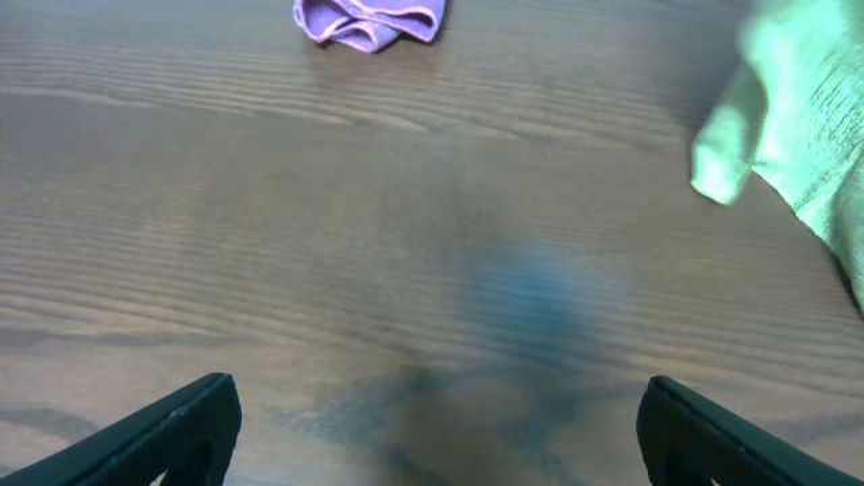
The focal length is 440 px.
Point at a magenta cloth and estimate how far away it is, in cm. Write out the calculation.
Location: (365, 24)
Edges: (300, 26), (438, 26)
Size in the image = 438 - 300 = 138 px
True size: about 11.9 cm
Distance from the camera = focal length * true size / size in the image = 440 * 11.9 / 138 = 37.9 cm
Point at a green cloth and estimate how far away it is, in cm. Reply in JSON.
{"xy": [780, 132], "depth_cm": 28.9}
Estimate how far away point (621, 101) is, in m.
0.366
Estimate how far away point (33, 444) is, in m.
0.218
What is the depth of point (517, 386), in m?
0.237
